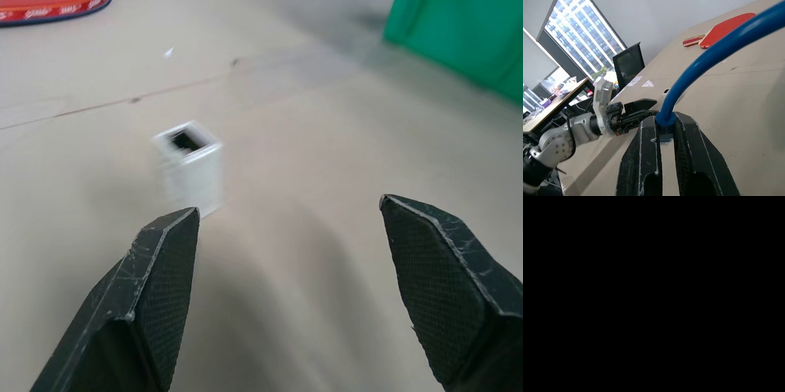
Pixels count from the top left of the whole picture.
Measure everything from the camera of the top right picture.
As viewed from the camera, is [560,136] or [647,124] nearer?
[647,124]

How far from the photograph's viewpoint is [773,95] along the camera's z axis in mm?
233

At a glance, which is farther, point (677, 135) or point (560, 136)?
point (560, 136)

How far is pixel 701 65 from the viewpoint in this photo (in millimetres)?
63

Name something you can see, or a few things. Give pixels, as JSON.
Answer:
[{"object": "blue cable", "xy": [716, 52]}]

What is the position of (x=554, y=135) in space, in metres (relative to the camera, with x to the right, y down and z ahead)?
(-0.187, 0.071, 0.320)

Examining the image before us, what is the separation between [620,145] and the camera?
376 millimetres

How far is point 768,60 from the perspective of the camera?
29.6 cm

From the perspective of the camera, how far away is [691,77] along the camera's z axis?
66 millimetres

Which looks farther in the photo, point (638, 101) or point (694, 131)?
point (638, 101)

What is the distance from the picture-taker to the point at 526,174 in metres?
0.297

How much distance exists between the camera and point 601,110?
1.073 feet

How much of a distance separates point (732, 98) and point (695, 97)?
0.247 feet

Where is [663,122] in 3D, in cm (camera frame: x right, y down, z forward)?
(0.4, 1.2, 8.7)

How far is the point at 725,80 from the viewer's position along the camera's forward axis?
0.323m

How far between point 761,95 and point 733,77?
7.9 cm

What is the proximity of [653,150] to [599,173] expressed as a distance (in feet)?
1.051

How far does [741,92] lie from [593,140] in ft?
0.958
